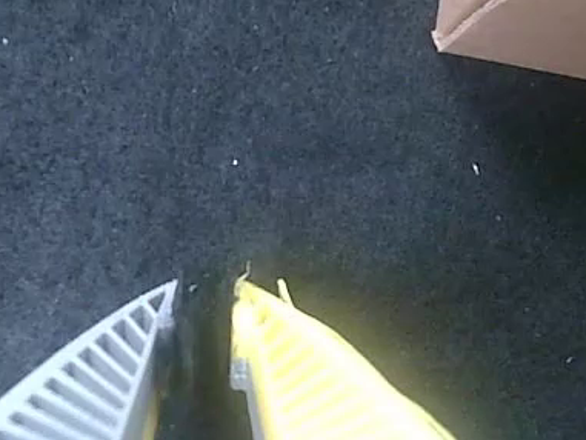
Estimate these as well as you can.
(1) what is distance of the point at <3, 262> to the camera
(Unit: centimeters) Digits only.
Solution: 13.2
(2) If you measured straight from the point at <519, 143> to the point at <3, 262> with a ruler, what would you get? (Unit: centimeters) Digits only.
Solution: 10.3
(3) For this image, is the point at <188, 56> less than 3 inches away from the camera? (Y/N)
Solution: N
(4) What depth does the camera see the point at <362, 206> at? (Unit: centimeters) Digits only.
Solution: 13.8
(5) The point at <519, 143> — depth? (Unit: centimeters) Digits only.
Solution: 14.1
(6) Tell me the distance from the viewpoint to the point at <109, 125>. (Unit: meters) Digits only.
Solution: 0.134
